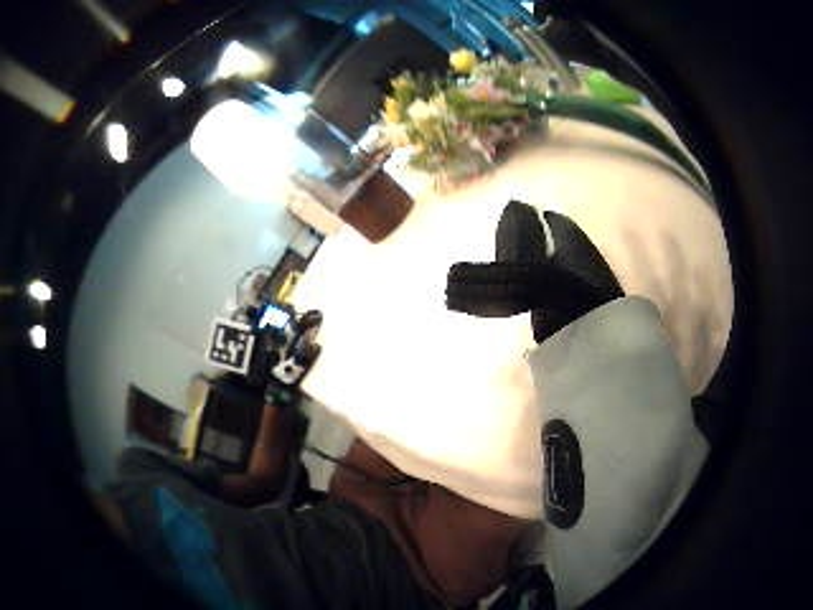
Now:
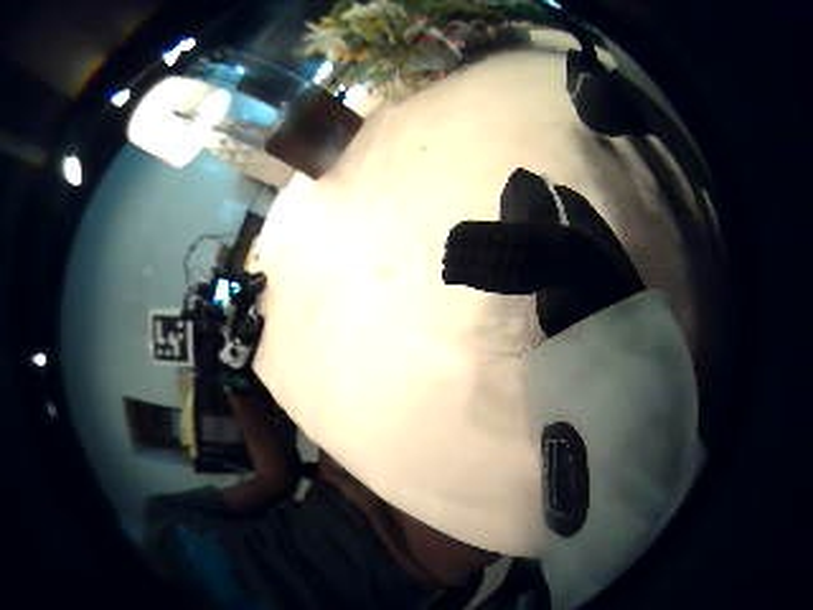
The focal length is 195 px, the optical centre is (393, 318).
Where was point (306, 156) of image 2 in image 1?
[365, 222]
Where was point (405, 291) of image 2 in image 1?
[442, 333]
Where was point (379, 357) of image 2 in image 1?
[423, 371]
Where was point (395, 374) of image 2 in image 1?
[433, 381]
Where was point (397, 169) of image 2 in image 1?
[440, 255]
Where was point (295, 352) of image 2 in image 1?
[352, 371]
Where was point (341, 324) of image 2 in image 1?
[397, 352]
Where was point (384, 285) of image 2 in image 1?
[429, 330]
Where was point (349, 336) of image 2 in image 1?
[402, 360]
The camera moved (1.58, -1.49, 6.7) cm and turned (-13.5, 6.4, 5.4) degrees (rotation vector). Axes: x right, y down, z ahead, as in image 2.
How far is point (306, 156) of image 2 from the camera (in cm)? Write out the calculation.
In image 1: (365, 222)
Lens distortion: too large to triangulate
Depth by eye ~ 19.9 cm
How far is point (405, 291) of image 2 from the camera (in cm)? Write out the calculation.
In image 1: (442, 333)
Lens distortion: small
Without the rotation = (442, 333) rotated by (13.5, -6.4, -5.4) degrees = (419, 283)
Shift in x = 419 - 405 = 14 px
Pixels from centre = 419 - 393 = 26 px
Depth = (focal length * move right - pixels from centre * move ahead) / shift = (195 * 1.58 - 26 * 6.7) / 14 = (308.1 - 174.2) / 14 = 133.9 / 14 = 9.6 cm
